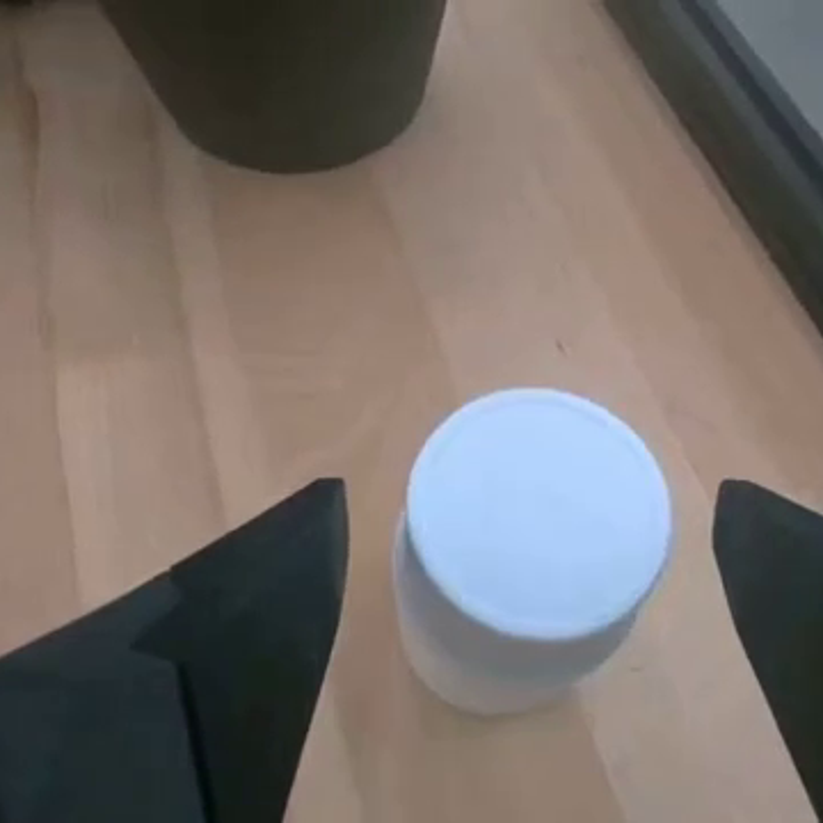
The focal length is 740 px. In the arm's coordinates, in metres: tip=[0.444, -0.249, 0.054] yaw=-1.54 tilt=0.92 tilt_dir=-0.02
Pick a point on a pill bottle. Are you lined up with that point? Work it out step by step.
Pill bottle: at (529, 545)
Spot straight below the gripper: (531, 537)
Error right in the picture: about -0.002 m
Error up in the picture: about -0.005 m
Picture right, in the arm's axes = (cos(yaw), sin(yaw)) = (cos(-1.54), sin(-1.54)) = (0.031, -1.000)
Picture up, in the arm's axes = (-sin(yaw), cos(yaw)) = (1.000, 0.031)
Move = error right * picture right + error up * picture up = -0.002 * (0.031, -1.000) + (-0.005) * (1.000, 0.031) = (-0.005, 0.002) m
Target = tip + move = (0.444, -0.249) + (-0.005, 0.002) = (0.439, -0.247) m
Length of the move = sqrt((-0.005)^2 + 0.002^2) = 0.005 m
Lined up (within 0.02 m)? 0.005 < 0.02, so yes
